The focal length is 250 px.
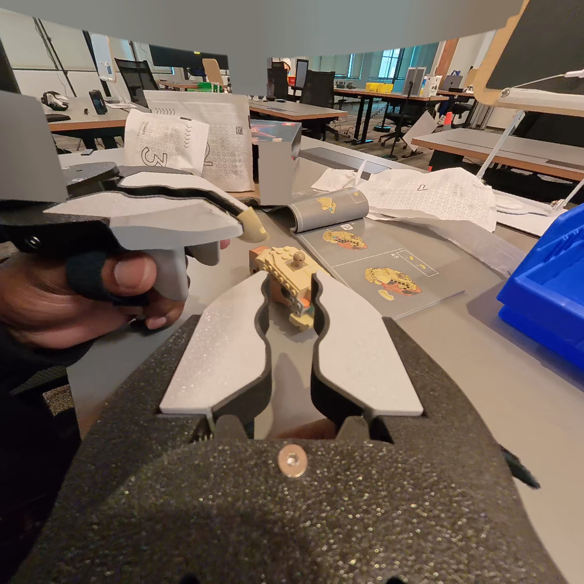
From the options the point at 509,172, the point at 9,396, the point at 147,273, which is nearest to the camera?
the point at 147,273

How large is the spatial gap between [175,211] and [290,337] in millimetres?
144

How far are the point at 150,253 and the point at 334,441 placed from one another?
122mm

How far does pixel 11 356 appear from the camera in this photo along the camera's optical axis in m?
0.16

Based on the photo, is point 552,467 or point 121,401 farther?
point 552,467

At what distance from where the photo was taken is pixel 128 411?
0.06m

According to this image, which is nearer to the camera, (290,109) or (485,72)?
(485,72)

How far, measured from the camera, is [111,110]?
165.8 centimetres

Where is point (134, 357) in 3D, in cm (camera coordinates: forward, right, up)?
(20.0, -12.8, -5.3)

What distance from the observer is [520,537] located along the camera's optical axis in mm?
44

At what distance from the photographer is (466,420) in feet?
0.20

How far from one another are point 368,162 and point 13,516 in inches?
30.46

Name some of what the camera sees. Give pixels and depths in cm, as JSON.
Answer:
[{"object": "model", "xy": [290, 275], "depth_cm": 19.7}, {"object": "open booklet", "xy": [395, 268], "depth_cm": 29.9}, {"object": "matte grey table", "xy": [474, 379], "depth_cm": 19.7}]

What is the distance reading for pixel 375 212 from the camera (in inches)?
16.14

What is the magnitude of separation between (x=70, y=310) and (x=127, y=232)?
0.08 m

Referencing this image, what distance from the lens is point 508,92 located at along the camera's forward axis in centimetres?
41.6

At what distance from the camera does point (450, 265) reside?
312 mm

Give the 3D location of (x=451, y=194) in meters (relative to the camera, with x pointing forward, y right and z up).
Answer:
(0.384, 0.249, 0.153)
